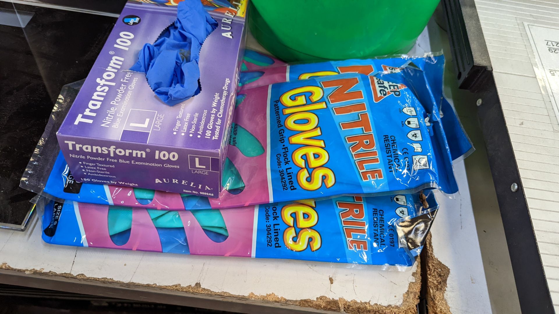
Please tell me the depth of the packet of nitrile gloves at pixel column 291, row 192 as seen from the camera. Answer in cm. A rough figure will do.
35 cm.

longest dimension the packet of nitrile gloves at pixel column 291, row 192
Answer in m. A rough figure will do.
0.31 m.

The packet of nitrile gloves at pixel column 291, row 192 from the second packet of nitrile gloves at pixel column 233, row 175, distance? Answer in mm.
48 mm.

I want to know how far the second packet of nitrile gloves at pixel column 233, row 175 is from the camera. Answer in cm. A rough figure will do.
37 cm.

